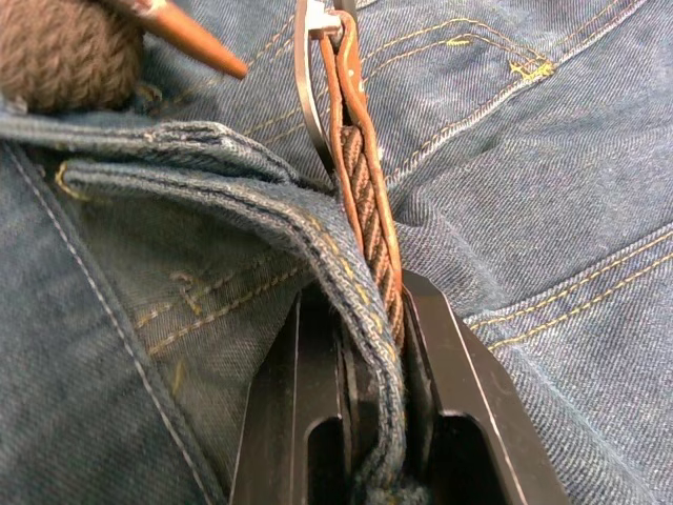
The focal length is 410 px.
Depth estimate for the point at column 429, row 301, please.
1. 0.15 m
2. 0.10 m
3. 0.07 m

3

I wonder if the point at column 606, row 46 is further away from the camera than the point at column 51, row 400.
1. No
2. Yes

2

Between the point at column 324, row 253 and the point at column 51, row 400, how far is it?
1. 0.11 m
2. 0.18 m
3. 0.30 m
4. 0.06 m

4

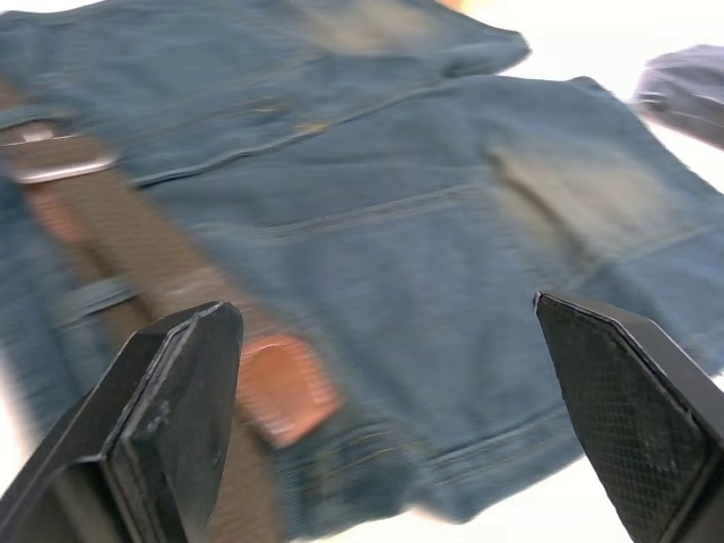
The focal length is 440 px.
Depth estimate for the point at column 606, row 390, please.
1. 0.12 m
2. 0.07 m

2

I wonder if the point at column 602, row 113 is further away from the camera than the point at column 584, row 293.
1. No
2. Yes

2

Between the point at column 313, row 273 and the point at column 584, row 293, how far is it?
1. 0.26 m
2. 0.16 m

2

